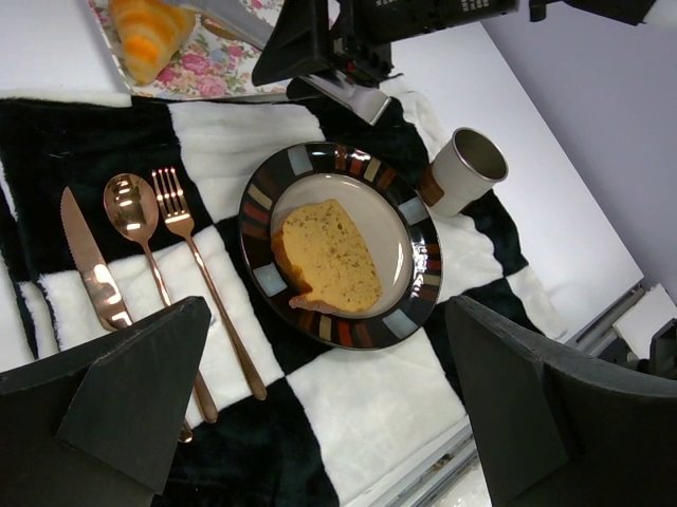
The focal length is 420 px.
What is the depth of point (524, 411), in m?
0.086
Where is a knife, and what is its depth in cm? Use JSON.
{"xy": [104, 295], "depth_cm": 30.2}
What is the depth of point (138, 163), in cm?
35.2
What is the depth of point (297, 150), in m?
0.418
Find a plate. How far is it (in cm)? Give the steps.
Position in the image: (309, 173)
Opposite edges: (260, 166), (420, 326)
Span in pixels = √((420 − 260)² + (326 − 166)²) = 226 px
Physical span ≈ 21.8 cm
Depth = focal length × physical span ÷ span in pixels = 420 × 21.8 ÷ 226 = 40.5 cm
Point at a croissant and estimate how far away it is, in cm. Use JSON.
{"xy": [153, 29], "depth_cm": 38.8}
